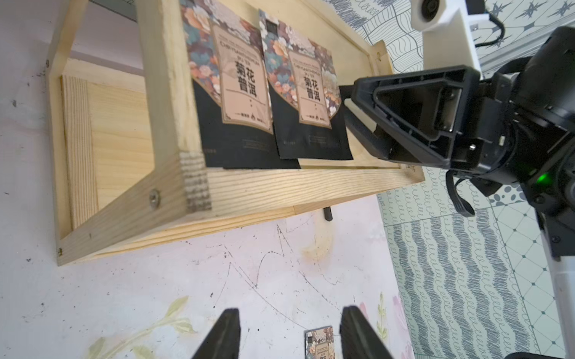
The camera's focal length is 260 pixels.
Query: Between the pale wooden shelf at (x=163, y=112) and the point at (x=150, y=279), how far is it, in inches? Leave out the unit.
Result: 9.6
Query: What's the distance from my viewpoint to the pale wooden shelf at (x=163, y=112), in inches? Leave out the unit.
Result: 3.5
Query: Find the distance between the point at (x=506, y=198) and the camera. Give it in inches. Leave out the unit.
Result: 24.7
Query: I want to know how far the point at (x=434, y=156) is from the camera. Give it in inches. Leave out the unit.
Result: 7.1
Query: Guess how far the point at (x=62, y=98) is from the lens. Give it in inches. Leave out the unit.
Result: 9.4
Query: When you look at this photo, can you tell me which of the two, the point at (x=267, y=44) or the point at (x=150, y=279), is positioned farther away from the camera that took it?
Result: point at (x=150, y=279)
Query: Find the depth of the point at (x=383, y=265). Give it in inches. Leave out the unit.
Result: 27.0
